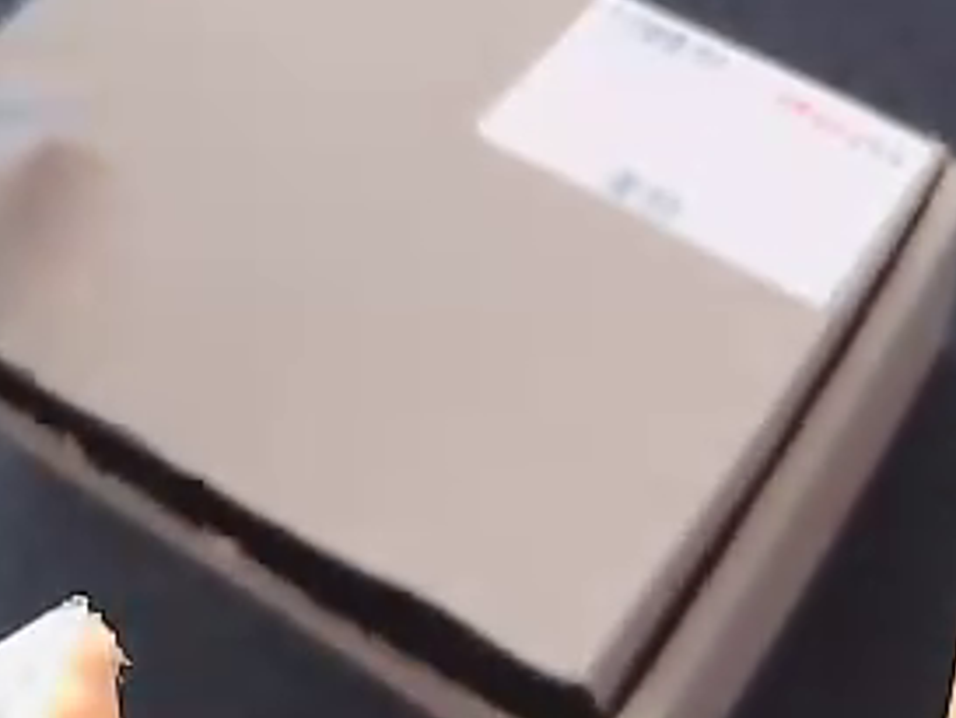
<question>depth of the box
In inches, please.</question>
<answer>13.0</answer>
<question>What's the biggest dimension of the white rectangular label? In inches, please.</question>
<answer>2.8</answer>
